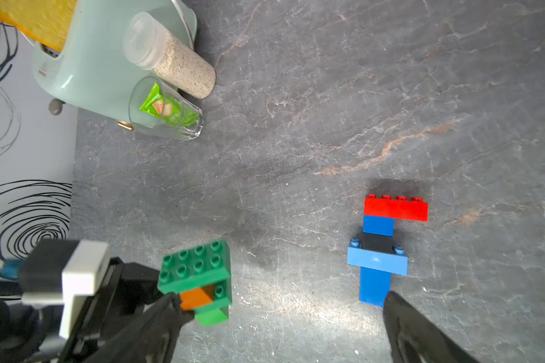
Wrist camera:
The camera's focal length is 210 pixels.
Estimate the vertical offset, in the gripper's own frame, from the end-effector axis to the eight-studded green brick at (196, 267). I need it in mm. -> down: 64
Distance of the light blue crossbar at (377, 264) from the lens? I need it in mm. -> 237
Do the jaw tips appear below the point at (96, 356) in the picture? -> no
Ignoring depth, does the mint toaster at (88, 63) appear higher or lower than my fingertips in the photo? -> higher
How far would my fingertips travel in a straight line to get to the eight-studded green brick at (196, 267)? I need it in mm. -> 130
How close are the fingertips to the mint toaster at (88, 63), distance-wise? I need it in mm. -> 389
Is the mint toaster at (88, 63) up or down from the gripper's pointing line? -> up
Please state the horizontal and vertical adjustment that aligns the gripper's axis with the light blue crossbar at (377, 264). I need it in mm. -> right: 109, down: 95
